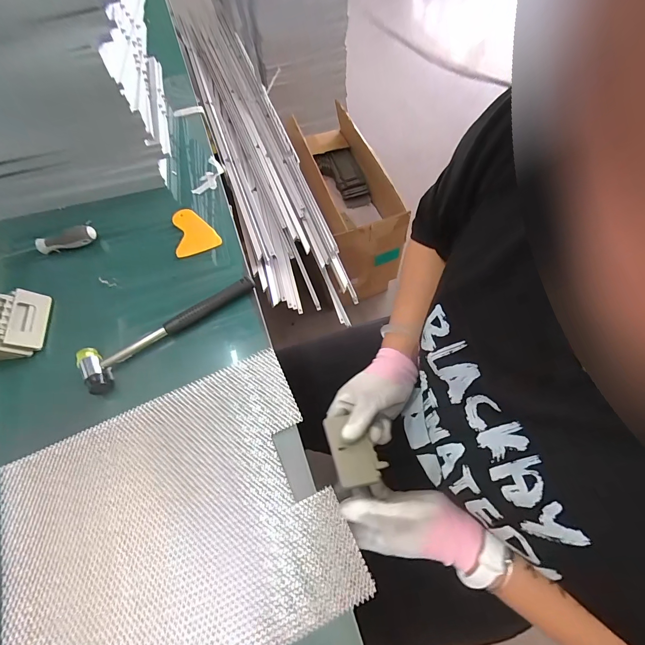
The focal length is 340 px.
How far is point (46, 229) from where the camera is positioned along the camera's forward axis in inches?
24.08

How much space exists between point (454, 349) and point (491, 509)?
0.421ft

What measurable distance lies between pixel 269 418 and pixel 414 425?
0.585ft

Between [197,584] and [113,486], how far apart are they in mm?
140

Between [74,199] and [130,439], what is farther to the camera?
[74,199]

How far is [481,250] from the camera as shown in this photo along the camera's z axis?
0.276 meters

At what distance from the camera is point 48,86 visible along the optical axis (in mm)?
448

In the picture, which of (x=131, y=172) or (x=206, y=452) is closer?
(x=206, y=452)

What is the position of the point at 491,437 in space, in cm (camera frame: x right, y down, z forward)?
(13.5, 9.2, 27.0)

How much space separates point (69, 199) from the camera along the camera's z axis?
58.2 cm

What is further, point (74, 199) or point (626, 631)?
point (74, 199)

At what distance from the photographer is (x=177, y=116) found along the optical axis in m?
0.712

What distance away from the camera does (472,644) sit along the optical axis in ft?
1.479

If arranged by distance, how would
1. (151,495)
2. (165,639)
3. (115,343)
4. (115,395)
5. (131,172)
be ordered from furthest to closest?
1. (115,343)
2. (131,172)
3. (115,395)
4. (151,495)
5. (165,639)

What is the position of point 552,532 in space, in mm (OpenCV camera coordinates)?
(154, 141, 226)

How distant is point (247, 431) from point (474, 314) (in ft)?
0.910

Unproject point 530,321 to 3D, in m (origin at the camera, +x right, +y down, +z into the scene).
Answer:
(0.158, -0.001, 0.257)

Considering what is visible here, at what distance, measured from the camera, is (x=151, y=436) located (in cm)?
39.1

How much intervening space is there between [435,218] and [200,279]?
633mm

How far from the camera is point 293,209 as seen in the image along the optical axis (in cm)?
79.4

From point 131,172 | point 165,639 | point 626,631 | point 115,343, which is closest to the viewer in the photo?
point 626,631

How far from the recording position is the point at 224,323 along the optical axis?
1.606 ft

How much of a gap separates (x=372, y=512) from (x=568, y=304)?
9.52 inches
